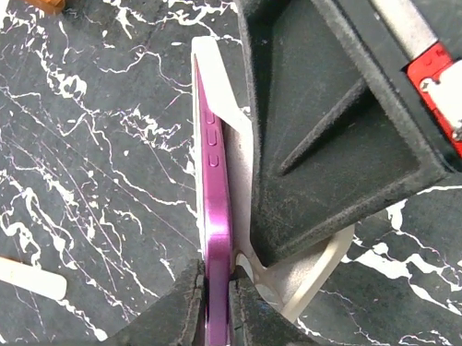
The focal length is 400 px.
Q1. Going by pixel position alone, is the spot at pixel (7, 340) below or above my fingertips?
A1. In the shot, the spot at pixel (7, 340) is below the fingertips.

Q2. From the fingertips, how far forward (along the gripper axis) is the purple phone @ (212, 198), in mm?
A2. That'd be 6 millimeters.

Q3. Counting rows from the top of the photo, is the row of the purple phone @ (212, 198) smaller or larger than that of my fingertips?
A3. The row number is smaller for the purple phone @ (212, 198).

